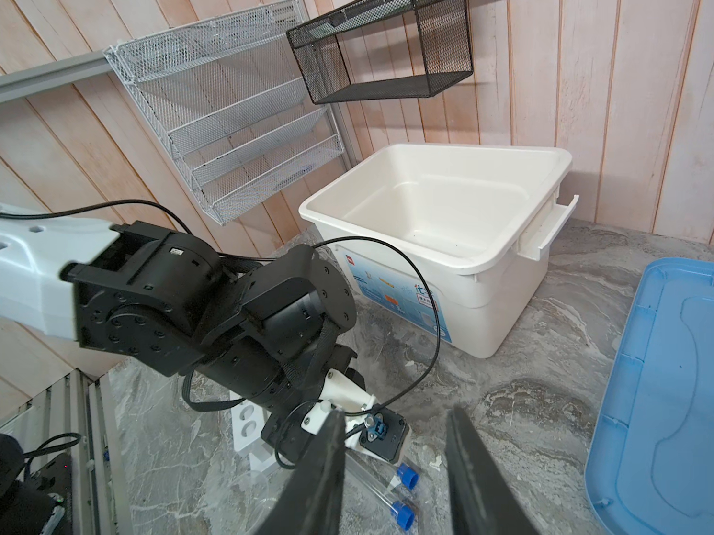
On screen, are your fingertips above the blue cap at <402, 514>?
Yes.
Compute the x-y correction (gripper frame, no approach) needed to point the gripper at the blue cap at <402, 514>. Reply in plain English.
The sideways and vertical offset from the gripper's axis to the blue cap at <402, 514> is 1.0 centimeters to the right and 25.2 centimeters down.
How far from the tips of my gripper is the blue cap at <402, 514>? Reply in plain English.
From the fingertips, the distance to the blue cap at <402, 514> comes to 27.0 centimeters.
